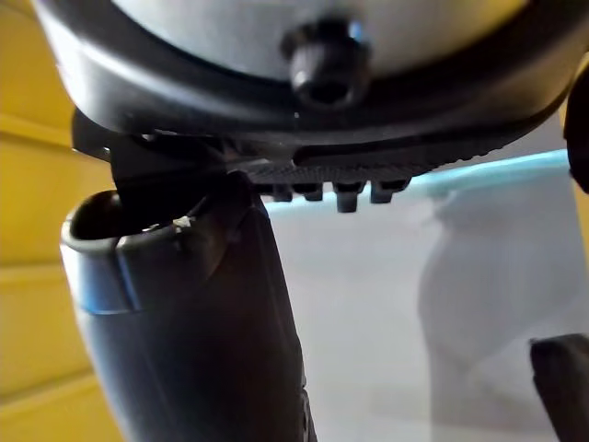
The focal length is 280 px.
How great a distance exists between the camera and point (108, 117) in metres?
0.06

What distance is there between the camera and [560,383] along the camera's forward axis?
101 millimetres

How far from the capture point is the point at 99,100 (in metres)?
0.06

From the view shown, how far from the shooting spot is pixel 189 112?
5.4 cm

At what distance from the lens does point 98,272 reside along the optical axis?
0.183ft

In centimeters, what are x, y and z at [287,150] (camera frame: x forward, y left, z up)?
(7.0, 0.3, 1.9)

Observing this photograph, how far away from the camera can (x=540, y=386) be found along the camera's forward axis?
0.367 ft

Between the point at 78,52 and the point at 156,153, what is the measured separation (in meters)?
0.02

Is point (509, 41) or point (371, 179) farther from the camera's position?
point (371, 179)

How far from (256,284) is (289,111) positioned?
0.134ft

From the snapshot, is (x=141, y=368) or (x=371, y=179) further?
(x=371, y=179)

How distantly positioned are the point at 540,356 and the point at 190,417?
0.437 ft

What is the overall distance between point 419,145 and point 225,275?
0.178 ft

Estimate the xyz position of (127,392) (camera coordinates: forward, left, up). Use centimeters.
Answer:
(6.7, 4.1, -3.9)

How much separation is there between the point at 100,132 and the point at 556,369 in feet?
0.56

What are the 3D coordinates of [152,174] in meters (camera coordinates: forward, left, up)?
(0.067, 0.035, 0.012)

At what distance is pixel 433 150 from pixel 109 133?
0.258 ft

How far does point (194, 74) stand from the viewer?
5.2cm

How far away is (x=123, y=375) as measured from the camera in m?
0.06

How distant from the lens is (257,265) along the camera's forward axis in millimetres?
71

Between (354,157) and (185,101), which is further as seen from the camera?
(354,157)
